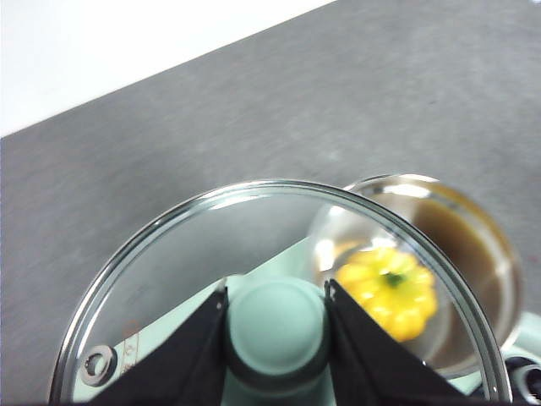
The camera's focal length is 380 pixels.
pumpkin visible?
yes
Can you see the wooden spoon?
no
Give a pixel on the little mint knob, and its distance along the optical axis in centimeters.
(x=275, y=326), 9.5 cm
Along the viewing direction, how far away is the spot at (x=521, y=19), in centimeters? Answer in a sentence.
It's 69.3 cm away.
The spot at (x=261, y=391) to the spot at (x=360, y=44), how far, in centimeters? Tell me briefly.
roughly 64.6 cm
